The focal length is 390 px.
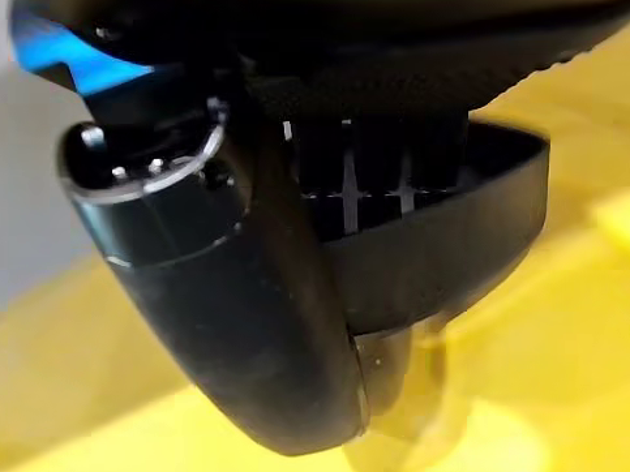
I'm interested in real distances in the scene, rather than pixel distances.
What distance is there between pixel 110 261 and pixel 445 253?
0.186 ft

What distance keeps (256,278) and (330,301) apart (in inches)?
0.70

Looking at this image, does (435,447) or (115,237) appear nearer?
(115,237)

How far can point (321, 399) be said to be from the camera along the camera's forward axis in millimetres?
75

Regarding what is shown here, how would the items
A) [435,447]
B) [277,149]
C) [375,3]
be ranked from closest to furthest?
[375,3] → [277,149] → [435,447]

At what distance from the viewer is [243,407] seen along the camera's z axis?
0.239 ft

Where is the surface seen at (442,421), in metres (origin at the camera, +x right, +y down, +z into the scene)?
(0.038, 0.055, 0.111)

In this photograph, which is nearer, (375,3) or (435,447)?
(375,3)

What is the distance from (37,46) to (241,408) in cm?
6.5

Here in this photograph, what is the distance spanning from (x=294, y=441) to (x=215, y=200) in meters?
0.052

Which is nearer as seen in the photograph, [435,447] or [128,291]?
[128,291]

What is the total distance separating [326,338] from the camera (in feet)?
0.239

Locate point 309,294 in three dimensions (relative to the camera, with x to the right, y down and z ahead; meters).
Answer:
(-0.001, 0.010, 0.070)

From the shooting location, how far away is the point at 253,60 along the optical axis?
0.184 feet

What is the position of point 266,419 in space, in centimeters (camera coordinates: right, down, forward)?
(-0.9, 3.5, 7.4)

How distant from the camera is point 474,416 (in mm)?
109

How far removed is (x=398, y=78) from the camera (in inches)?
2.29

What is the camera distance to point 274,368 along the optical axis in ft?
0.225

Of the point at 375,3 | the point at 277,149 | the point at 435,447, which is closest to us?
the point at 375,3

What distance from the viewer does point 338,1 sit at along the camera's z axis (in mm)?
46

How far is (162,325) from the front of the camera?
0.065m

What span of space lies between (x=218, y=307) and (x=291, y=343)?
0.050 ft

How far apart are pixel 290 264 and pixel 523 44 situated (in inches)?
1.80
